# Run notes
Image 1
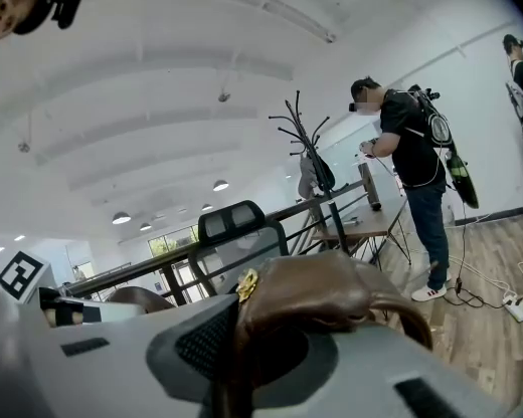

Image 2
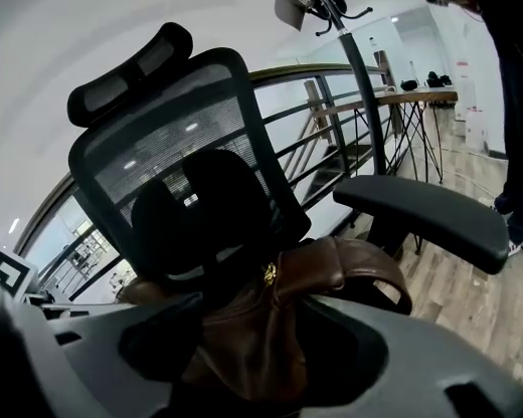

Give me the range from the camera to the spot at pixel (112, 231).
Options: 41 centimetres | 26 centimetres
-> 26 centimetres
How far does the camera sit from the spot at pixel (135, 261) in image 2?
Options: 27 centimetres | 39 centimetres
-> 27 centimetres
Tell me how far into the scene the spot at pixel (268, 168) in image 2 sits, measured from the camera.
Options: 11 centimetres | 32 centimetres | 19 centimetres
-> 32 centimetres
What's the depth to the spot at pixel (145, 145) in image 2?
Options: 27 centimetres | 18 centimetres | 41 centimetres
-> 27 centimetres
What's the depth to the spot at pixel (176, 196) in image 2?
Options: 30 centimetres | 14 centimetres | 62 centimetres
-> 30 centimetres
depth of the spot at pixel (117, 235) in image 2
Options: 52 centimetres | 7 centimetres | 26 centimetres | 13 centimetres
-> 26 centimetres
